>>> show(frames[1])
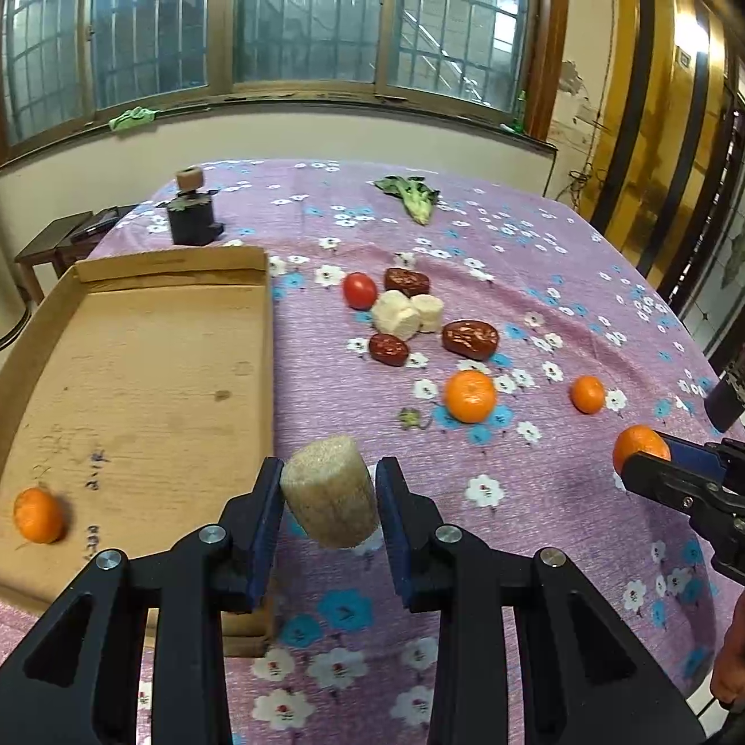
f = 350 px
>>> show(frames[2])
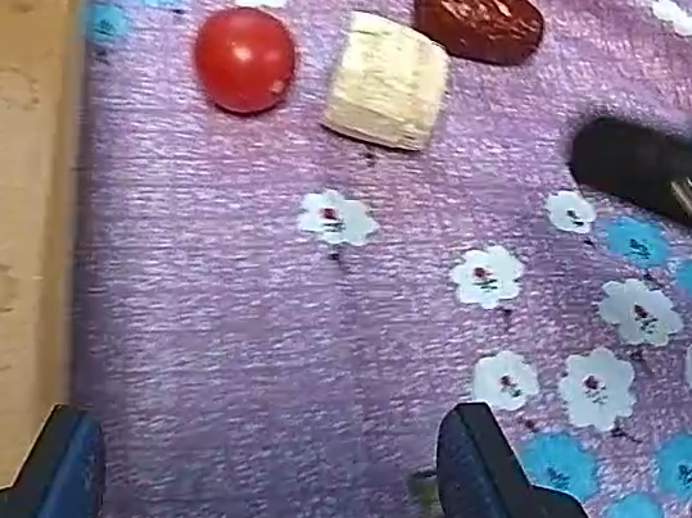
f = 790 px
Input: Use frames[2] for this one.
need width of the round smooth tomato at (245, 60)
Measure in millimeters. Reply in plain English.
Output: For the round smooth tomato at (245, 60), the width is 30 mm.
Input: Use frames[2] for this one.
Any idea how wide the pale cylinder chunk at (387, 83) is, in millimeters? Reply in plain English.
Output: Edge to edge, the pale cylinder chunk at (387, 83) spans 31 mm.
